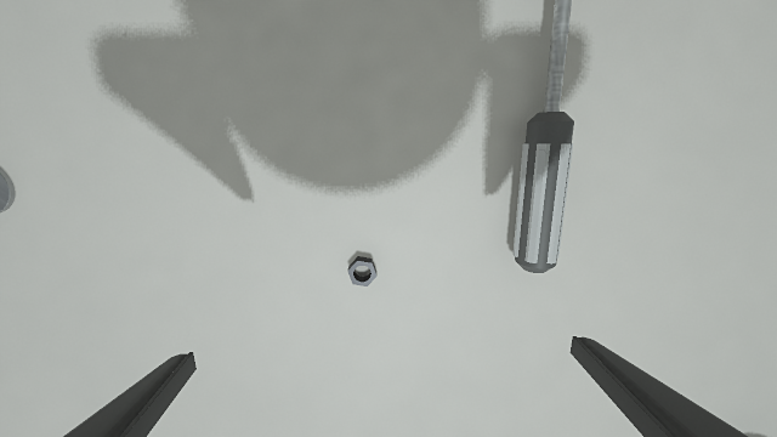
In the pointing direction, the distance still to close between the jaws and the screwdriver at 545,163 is 4.4 centimetres.
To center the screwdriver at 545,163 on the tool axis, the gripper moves 5.3 centimetres right and 3.6 centimetres up.
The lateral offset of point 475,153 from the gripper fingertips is 3.4 centimetres right.
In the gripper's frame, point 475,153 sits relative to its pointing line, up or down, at 3.8 centimetres up.
